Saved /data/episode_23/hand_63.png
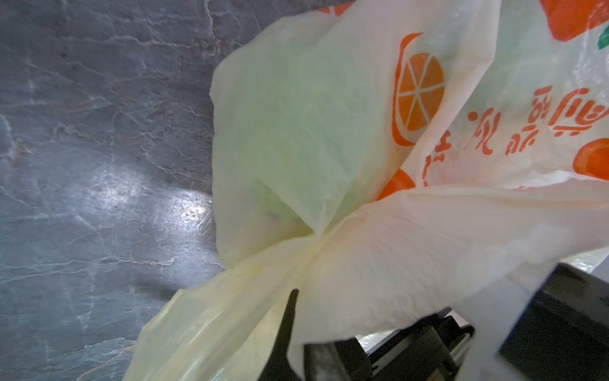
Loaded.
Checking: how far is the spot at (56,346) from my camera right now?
4.8 in
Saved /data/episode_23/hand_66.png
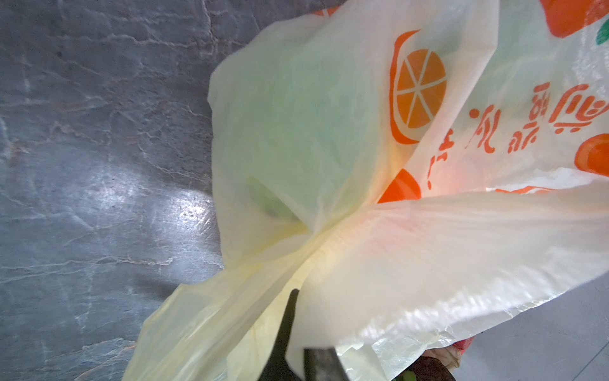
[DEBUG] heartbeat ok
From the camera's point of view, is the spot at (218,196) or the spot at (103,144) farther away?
the spot at (218,196)
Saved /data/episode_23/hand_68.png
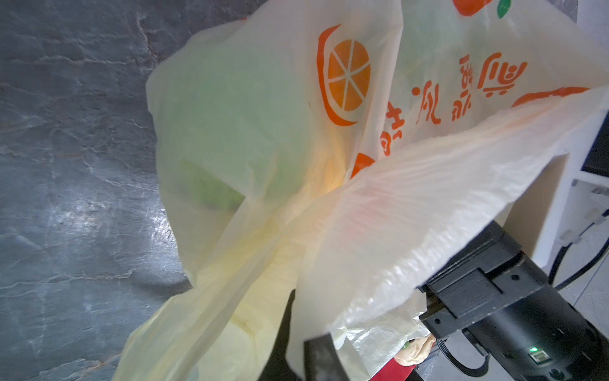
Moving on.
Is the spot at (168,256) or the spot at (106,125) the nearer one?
the spot at (106,125)
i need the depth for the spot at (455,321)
4.8 in
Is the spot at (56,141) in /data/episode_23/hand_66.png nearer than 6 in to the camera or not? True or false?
true
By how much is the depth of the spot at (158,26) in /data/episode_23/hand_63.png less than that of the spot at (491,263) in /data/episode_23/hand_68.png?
0.9 in
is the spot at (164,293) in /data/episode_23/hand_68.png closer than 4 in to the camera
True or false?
false
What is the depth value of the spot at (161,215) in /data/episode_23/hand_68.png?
5.1 in
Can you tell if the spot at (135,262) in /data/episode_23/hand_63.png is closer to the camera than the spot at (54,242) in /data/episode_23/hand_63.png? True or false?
false
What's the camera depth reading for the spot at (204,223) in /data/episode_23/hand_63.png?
5.2 in
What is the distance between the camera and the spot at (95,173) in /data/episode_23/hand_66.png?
3.9 in
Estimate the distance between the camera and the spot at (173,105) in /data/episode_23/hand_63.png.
4.0 in
